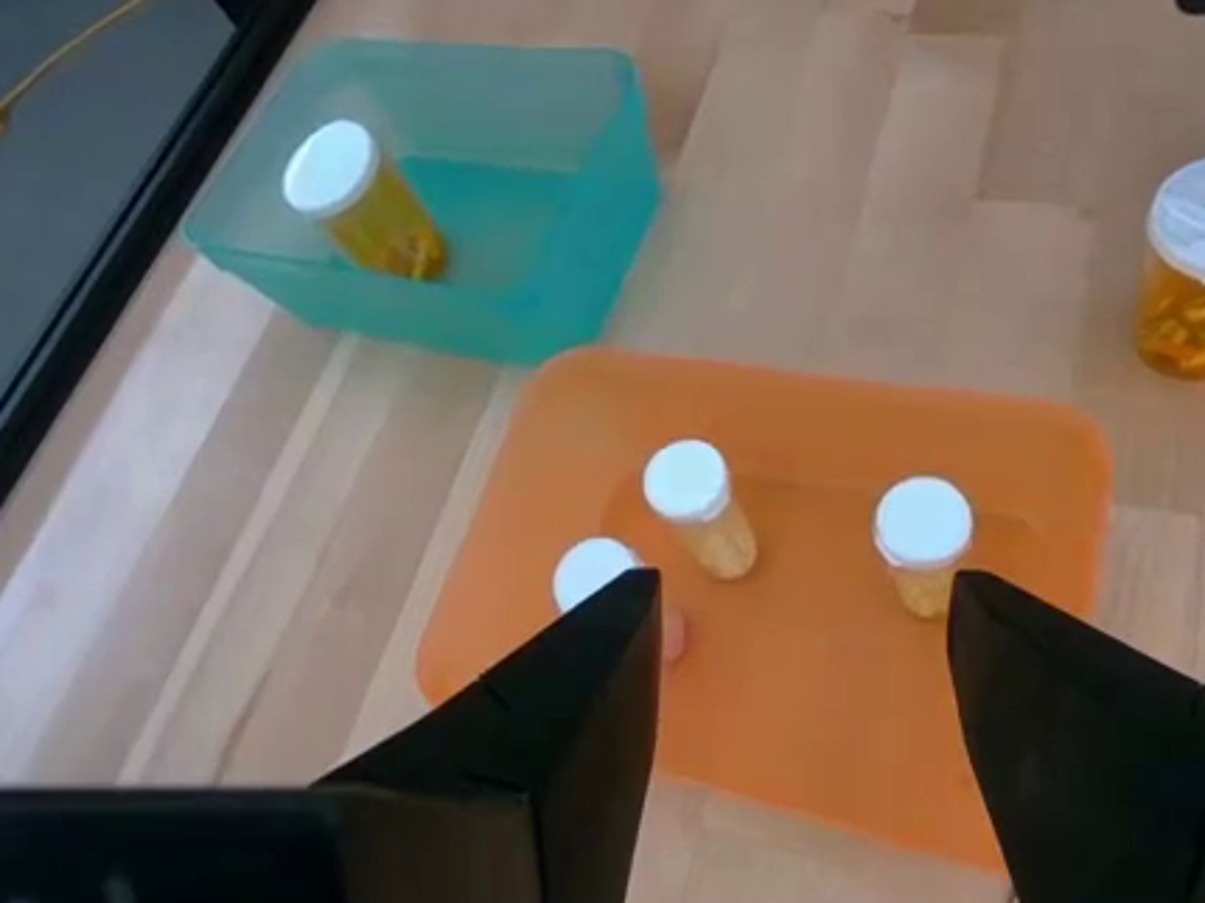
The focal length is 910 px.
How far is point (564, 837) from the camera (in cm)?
6.8
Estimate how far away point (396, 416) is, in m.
0.41
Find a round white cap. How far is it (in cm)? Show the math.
Location: (329, 169)
Edges: (297, 212), (363, 129)
Size in pixels = √((363 - 297)² + (212 - 129)²) = 106 px
Actual size ≈ 4.5 cm
Distance = focal length · actual size / size in pixels = 910 · 4.5 / 106 = 38.6 cm
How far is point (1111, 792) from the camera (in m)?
0.07
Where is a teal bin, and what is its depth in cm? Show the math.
Location: (508, 124)
Edges: (204, 191), (655, 210)
Size in pixels = √((655 - 204)² + (210 - 191)²) = 451 px
Actual size ≈ 20.0 cm
Distance = focal length · actual size / size in pixels = 910 · 20.0 / 451 = 40.4 cm
